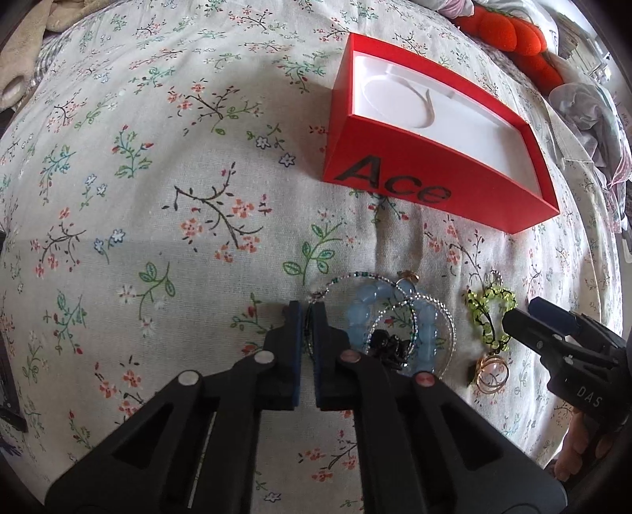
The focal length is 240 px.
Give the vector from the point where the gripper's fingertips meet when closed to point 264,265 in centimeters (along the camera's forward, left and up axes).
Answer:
(-1.0, 2.0, 2.7)

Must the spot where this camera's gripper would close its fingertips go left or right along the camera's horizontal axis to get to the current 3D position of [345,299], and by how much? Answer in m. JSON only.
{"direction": "right", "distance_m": 0.022}

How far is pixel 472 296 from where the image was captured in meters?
0.131

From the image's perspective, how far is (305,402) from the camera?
10.6 centimetres

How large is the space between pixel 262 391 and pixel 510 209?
7.05 inches

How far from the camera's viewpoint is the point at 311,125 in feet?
0.486

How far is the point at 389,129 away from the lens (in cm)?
8.9

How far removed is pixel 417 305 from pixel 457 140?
0.109 metres

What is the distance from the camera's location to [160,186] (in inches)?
4.57

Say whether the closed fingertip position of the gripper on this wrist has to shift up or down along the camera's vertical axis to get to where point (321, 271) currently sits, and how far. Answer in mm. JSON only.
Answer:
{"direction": "up", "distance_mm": 23}

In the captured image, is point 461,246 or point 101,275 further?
point 461,246

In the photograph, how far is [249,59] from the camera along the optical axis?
0.536 ft

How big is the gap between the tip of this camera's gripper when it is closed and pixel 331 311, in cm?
1.7

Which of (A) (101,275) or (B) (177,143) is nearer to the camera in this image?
(A) (101,275)

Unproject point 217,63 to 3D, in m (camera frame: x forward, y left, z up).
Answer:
(0.156, 0.077, 0.162)

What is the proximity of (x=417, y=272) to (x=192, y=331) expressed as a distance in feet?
0.424

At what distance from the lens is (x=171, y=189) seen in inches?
4.58

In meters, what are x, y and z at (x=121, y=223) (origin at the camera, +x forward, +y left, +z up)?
(0.107, 0.102, 0.014)

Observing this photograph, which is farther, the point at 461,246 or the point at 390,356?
the point at 461,246

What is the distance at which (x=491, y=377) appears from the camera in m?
0.118

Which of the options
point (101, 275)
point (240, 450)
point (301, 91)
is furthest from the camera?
point (301, 91)

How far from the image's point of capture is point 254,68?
0.158 metres

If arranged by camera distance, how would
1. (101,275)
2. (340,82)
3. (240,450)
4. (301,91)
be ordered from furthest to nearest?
1. (301,91)
2. (340,82)
3. (101,275)
4. (240,450)

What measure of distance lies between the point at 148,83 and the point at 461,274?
281 mm

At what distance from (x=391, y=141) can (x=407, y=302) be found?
0.285ft

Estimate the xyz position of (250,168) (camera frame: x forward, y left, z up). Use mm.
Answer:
(131, 31, 46)
